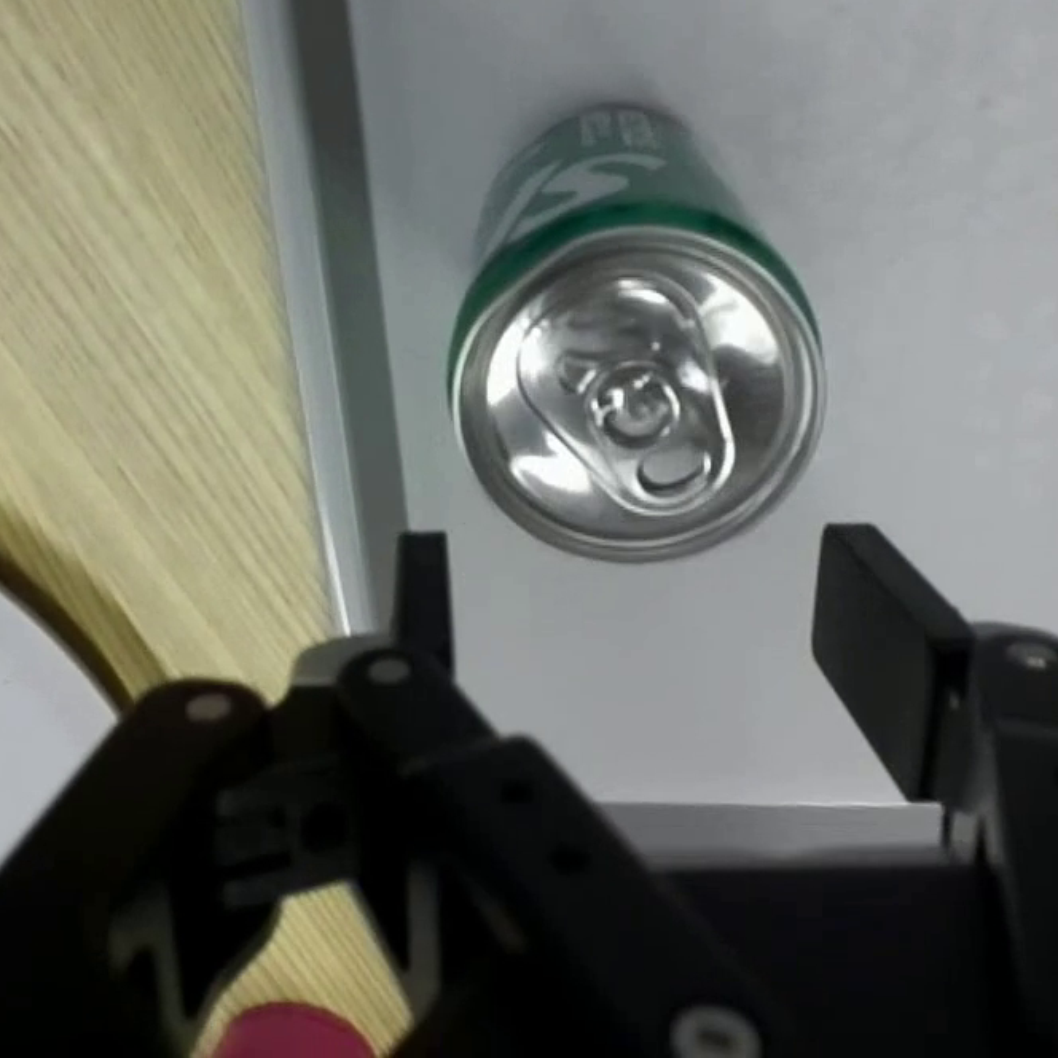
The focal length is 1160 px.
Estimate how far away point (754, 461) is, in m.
0.17
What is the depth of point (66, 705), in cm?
34.2
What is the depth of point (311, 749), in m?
0.12
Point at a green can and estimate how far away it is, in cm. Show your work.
Position in the image: (638, 359)
Opposite edges: (469, 459), (767, 240)
Span in the image = sqrt((767 - 469)^2 + (459 - 240)^2) = 370 px
Real span: about 5.4 cm
Distance from the camera = focal length * real span / span in the image = 1160 * 5.4 / 370 = 16.9 cm
